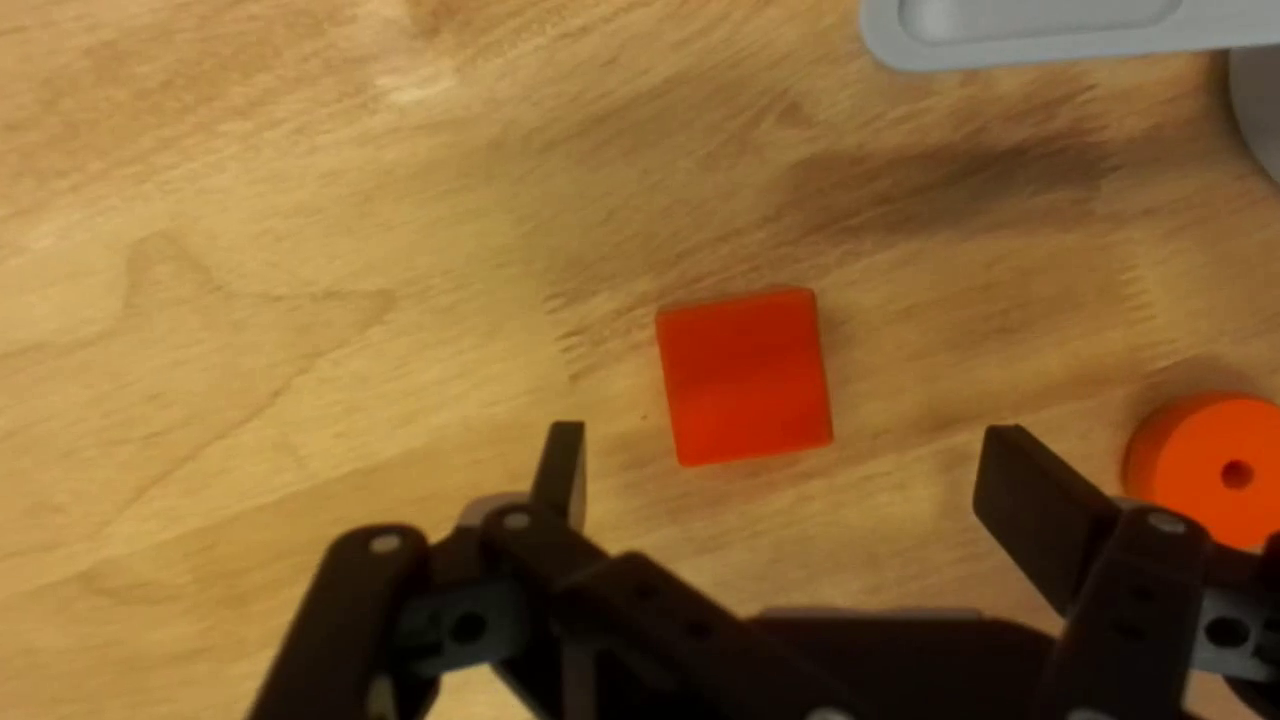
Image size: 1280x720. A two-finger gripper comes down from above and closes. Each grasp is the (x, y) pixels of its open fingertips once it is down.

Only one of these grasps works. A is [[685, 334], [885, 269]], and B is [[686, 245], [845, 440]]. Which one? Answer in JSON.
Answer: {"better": "B", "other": "finger_hits_object"}

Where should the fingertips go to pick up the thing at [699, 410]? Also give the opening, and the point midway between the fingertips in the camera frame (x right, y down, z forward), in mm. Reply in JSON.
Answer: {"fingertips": [[617, 384], [853, 347]], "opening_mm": 55, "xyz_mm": [21, 1, 170]}

